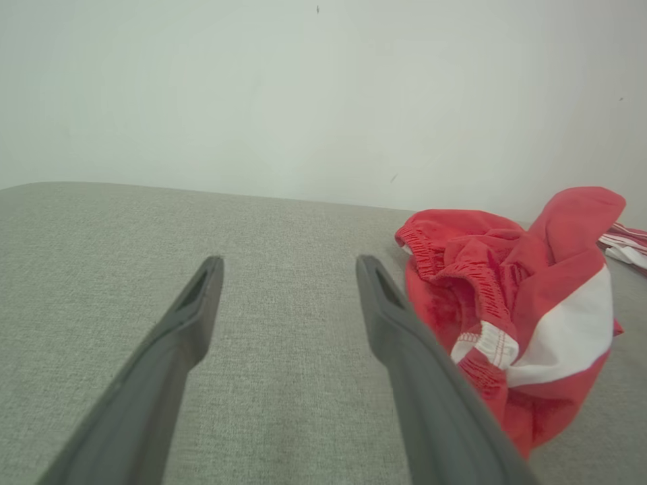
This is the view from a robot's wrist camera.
Q1. Estimate the distance between the camera and the spot at [110, 133]. Answer in m. No need to be exact.
A1. About 0.53 metres

Q2. Can you tell how far the spot at [201, 110] is from the camera (m)? No need to be exact.
A2. About 0.54 metres

Q3. Estimate how far from the lens the spot at [480, 205] is. Answer in m. No need to be exact.
A3. About 0.71 metres

Q4. Of the spot at [569, 19] and the spot at [349, 394], which sits deeper in the scene?
A4. The spot at [569, 19]

Q5. Let me check the distance from the spot at [359, 41] to the spot at [303, 21]. Answer in m. No need to be exact.
A5. About 0.09 metres

Q6. Compute the depth of the spot at [359, 41] in camera coordinates. Answer in m. No need to be exact.
A6. About 0.54 metres

Q7. How far does the camera sit from the spot at [303, 21] (m)? No need to be exact.
A7. About 0.51 metres

Q8. How far apart are the spot at [201, 110] and the spot at [480, 205] in real space, point to point (m)? No need to be exact.
A8. About 0.58 metres

